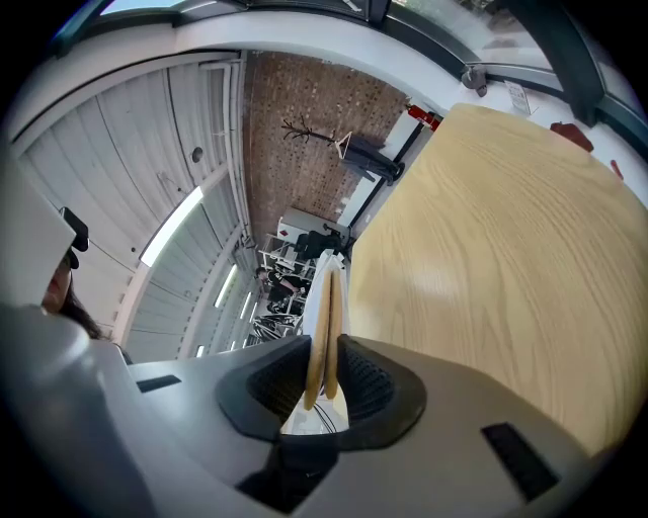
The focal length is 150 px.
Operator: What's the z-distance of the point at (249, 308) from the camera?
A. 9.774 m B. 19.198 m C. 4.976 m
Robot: C
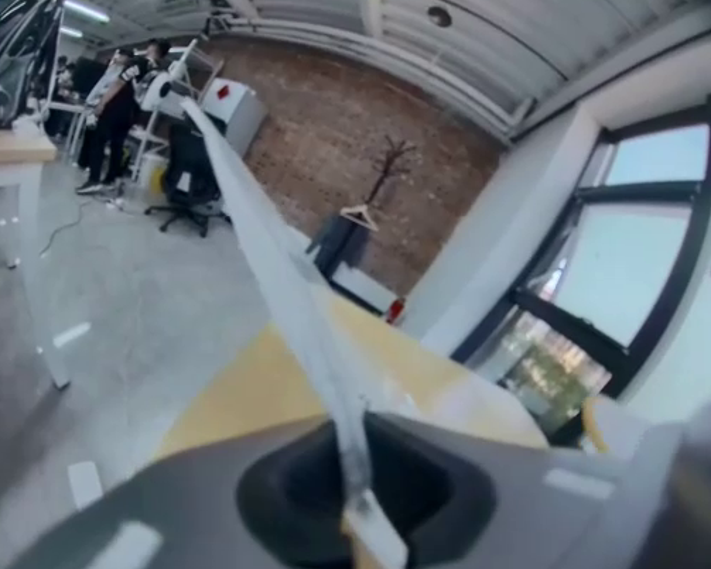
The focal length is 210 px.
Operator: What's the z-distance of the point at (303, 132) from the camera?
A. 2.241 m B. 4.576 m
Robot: A
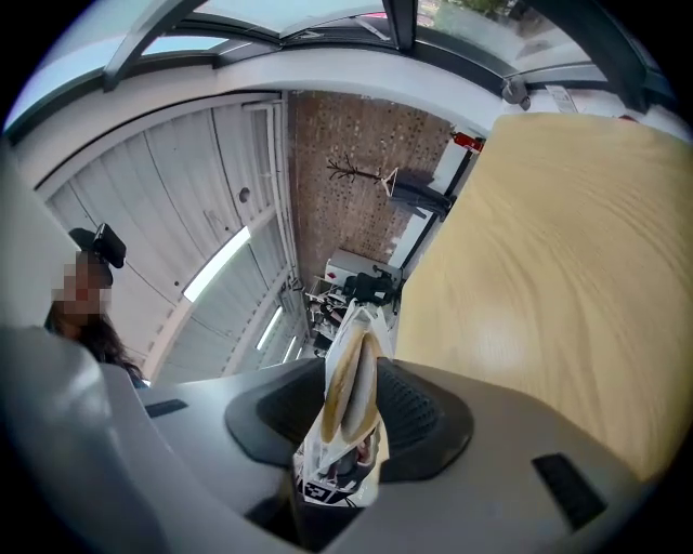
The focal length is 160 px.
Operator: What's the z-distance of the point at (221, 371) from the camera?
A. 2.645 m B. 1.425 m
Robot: A
